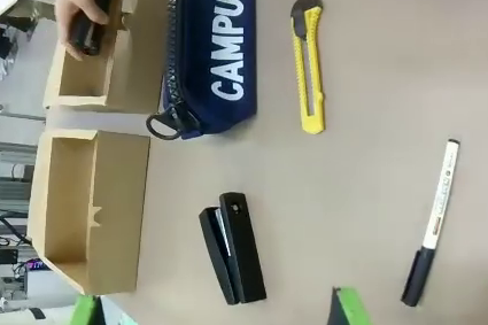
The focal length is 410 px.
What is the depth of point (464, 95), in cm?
27.2
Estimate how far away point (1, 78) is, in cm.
449.3
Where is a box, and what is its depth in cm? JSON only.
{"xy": [118, 80], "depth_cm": 54.2}
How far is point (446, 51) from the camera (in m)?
0.28
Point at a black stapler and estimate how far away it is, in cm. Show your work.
Position in the image: (225, 224)
Endpoints: (220, 198), (243, 302)
Apparent size = √((243 - 220)² + (302 - 198)²) = 107 px
Real size ≈ 11.4 cm
Distance from the camera = focal length × real size / apparent size = 410 × 11.4 / 107 = 43.7 cm
